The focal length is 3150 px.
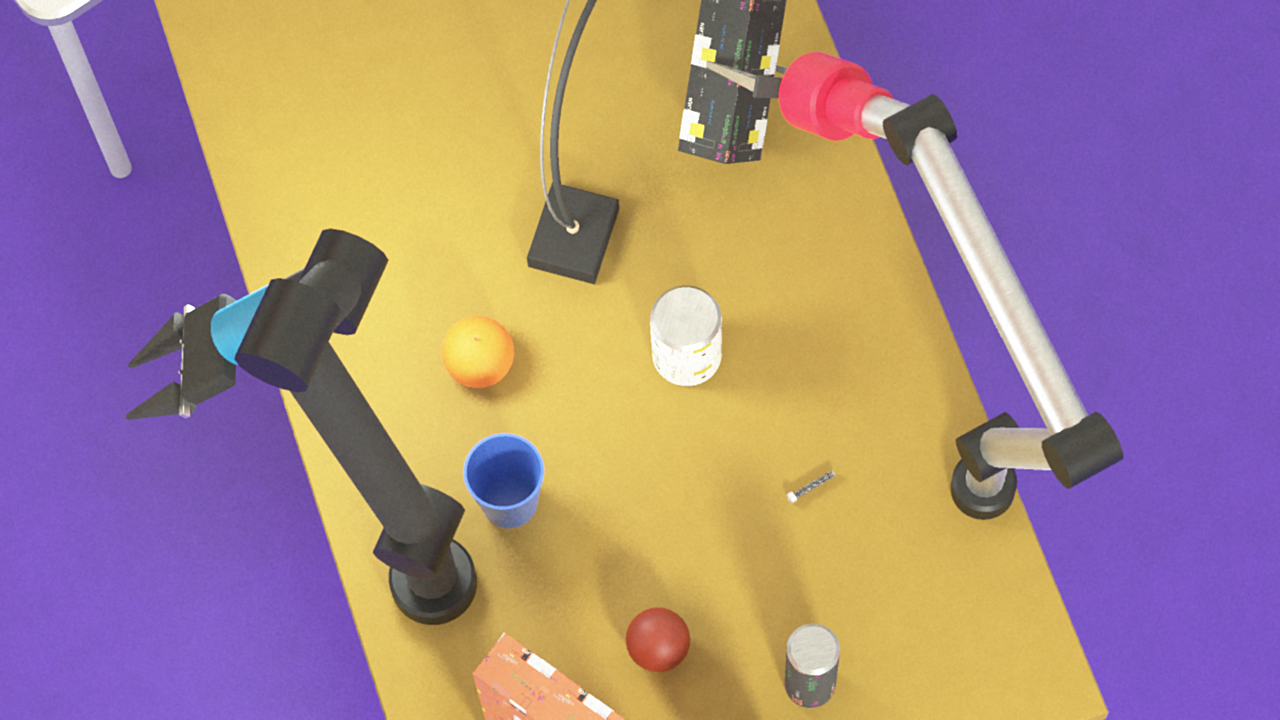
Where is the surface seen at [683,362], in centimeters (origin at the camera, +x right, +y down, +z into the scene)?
(4.6, 0.3, 330.2)

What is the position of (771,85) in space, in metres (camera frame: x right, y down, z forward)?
(0.136, -0.284, 3.259)

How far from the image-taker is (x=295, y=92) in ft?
11.517

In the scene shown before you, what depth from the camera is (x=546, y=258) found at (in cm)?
339.7

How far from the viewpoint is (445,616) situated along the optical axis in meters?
3.255

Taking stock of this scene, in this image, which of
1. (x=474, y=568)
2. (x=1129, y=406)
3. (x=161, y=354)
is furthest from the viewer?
(x=1129, y=406)

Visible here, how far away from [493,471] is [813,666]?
42.3 centimetres

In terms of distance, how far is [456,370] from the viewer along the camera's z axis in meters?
3.328

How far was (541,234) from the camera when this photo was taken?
11.178 feet

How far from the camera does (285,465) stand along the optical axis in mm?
3988

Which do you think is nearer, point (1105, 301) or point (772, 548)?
point (772, 548)

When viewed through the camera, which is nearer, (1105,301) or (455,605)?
(455,605)

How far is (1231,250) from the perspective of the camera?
4063 millimetres

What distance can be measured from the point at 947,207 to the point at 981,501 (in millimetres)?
369

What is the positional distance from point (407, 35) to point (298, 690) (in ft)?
2.825

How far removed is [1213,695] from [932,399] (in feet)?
2.383

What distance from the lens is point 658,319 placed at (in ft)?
10.763
